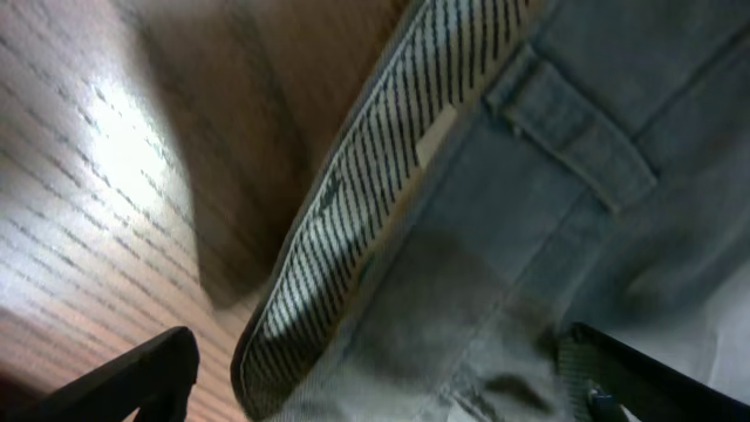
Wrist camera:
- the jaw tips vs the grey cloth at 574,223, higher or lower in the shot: lower
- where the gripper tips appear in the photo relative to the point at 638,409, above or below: above
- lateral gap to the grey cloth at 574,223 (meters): right 0.045
